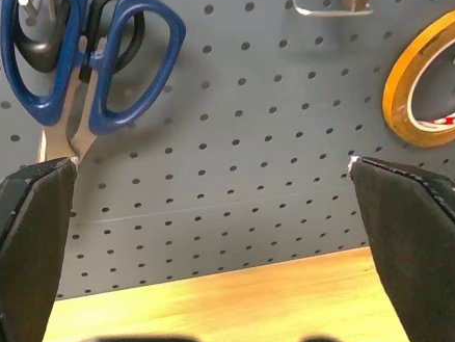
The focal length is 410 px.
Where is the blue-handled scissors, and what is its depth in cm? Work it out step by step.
Position in the image: (51, 108)
Edge pixels: (1, 47), (158, 95)
Size in the image = √((158 - 1)² + (95 - 47)²) = 164 px
Real size ≈ 8.3 cm
Depth = focal length × real size / size in the image = 410 × 8.3 / 164 = 20.8 cm
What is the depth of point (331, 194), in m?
0.35
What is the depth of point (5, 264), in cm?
6.5
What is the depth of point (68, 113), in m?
0.23
